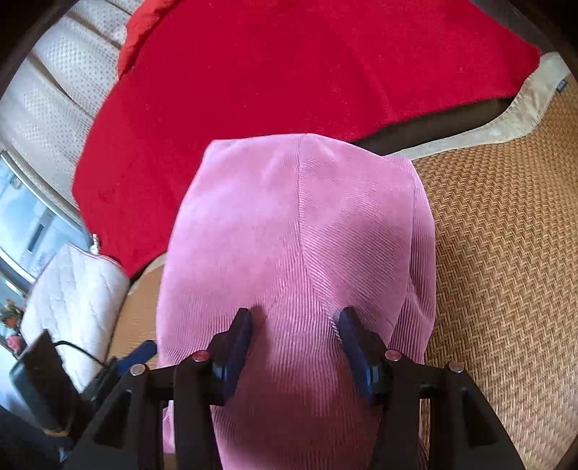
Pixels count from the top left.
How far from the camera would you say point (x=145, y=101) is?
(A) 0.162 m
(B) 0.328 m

B

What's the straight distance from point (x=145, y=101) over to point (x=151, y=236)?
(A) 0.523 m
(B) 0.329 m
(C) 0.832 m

B

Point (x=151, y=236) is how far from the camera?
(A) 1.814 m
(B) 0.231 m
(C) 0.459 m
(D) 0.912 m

C

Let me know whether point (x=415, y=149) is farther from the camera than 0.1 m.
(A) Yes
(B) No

A

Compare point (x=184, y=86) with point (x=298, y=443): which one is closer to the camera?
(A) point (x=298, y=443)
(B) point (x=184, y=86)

A

